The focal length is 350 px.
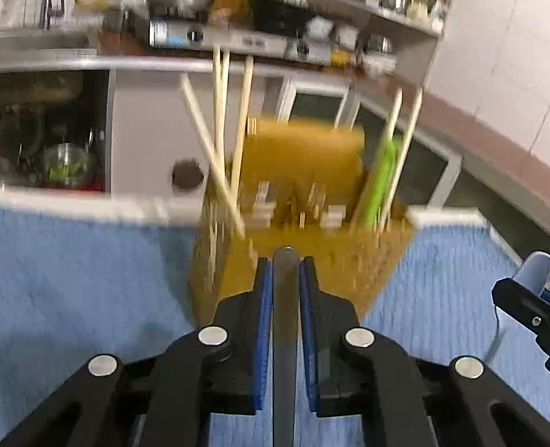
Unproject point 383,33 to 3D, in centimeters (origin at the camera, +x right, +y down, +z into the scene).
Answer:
(61.9, -106.4, 173.5)

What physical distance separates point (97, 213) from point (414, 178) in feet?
3.523

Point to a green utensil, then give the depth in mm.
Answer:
[379, 183], 287 mm

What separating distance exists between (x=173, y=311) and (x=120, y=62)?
79.8 centimetres

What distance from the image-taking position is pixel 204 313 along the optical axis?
268mm

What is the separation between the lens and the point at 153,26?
0.868m

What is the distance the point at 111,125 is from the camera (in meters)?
0.966

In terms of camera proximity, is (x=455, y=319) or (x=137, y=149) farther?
(x=137, y=149)

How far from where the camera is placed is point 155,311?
292 mm

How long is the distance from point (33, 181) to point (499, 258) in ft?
4.679

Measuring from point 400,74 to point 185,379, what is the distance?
6.514 feet

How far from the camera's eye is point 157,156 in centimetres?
114.5

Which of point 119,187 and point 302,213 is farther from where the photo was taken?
point 119,187

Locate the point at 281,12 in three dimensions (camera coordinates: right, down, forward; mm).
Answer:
(21, -785, 1163)

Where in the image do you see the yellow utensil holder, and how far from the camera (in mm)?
[342,269], 258 mm

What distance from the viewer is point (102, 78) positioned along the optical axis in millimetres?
886

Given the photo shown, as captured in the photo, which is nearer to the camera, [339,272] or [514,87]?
[339,272]

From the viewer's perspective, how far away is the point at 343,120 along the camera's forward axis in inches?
54.51

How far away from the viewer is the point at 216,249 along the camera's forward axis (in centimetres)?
23.1
